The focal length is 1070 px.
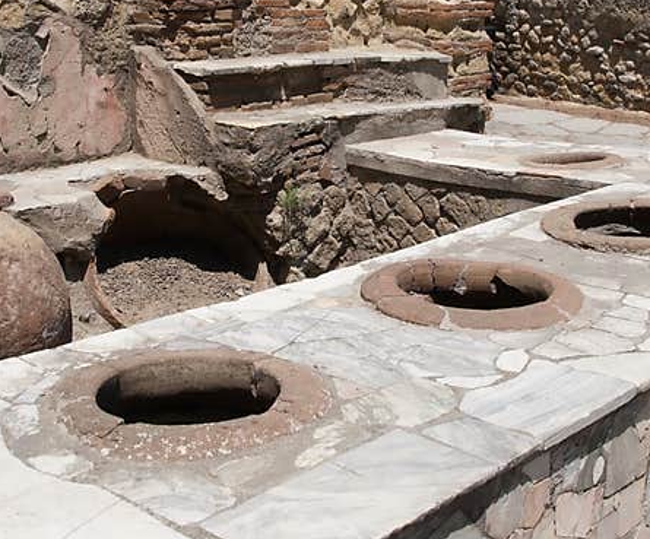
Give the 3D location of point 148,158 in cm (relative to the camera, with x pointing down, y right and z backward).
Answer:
(-69, -110, -665)

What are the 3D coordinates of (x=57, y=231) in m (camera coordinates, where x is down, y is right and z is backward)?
(-0.19, -1.31, -5.29)

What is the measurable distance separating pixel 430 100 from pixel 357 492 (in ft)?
19.2

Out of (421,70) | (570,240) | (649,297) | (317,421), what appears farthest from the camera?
(421,70)

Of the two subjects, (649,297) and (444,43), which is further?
(444,43)

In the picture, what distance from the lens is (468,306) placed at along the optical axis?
457 centimetres

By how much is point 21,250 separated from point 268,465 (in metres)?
2.39

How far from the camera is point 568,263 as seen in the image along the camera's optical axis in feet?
14.3

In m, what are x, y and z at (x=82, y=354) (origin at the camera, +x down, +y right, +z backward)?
(0.26, -0.73, -3.27)

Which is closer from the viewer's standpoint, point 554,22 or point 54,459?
point 54,459

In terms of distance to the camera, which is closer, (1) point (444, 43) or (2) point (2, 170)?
(2) point (2, 170)

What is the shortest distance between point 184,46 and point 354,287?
3.14 m

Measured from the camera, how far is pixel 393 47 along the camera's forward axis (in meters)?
8.57

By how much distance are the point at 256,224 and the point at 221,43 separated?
1237 mm

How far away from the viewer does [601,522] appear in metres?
2.95

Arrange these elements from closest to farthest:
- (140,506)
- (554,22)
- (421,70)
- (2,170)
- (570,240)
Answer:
(140,506) → (570,240) → (2,170) → (421,70) → (554,22)

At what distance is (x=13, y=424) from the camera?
2.78 meters

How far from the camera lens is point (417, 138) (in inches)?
286

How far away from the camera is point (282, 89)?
22.8ft

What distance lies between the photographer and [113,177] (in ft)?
19.9

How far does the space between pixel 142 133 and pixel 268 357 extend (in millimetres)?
3760

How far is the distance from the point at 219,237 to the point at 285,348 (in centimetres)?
350

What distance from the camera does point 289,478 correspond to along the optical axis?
2.49m
